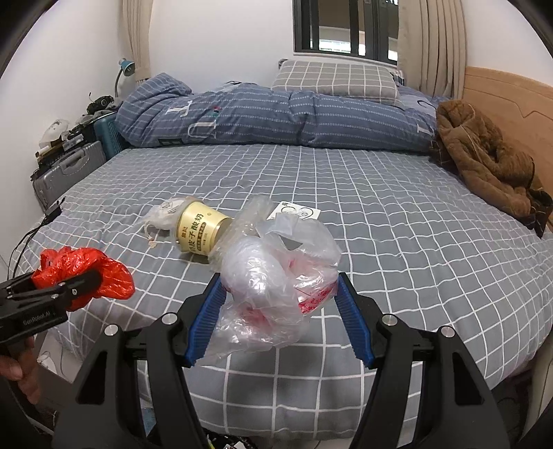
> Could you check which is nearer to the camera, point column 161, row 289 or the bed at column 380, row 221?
Point column 161, row 289
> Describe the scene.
A bedroom with a large bed covered in a striped quilted spread, with a folded quilt and pillow at the far end. Crumpled plastic packages and a cylindrical yellowish item lie on or above the bed, and dark gripper arms reach in from the near edge. A window with pale curtains is in the back wall.
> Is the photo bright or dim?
The photo is bright and evenly lit.
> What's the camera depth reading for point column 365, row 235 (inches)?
13.8in
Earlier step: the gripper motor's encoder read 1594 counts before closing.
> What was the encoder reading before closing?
1594 counts
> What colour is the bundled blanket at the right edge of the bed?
Brown
